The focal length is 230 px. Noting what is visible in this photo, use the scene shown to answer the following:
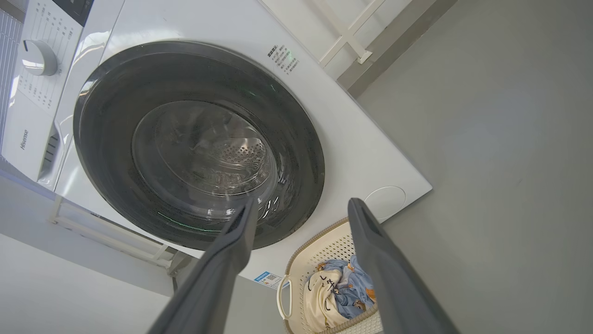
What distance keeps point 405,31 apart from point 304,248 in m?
1.008

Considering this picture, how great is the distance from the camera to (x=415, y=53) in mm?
960

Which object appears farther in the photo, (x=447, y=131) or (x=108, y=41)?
(x=447, y=131)

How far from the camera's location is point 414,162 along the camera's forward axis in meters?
0.636

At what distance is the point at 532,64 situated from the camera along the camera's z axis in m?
0.521

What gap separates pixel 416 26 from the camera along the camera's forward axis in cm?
98.0

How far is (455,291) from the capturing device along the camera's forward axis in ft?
1.310

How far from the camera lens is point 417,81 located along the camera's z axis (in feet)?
2.761

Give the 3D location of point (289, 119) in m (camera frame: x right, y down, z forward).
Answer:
(-0.010, -0.075, 0.375)

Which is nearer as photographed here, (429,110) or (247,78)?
(247,78)

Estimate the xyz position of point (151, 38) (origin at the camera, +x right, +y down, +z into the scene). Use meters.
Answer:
(-0.214, -0.190, 0.332)

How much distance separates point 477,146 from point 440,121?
0.499ft

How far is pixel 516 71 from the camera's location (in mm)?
547

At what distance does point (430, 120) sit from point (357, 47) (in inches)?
24.03

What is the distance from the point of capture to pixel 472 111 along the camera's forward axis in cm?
58.4

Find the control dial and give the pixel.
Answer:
(40,56)

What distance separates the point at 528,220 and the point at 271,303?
2.348 feet

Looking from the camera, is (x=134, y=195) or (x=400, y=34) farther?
(x=400, y=34)
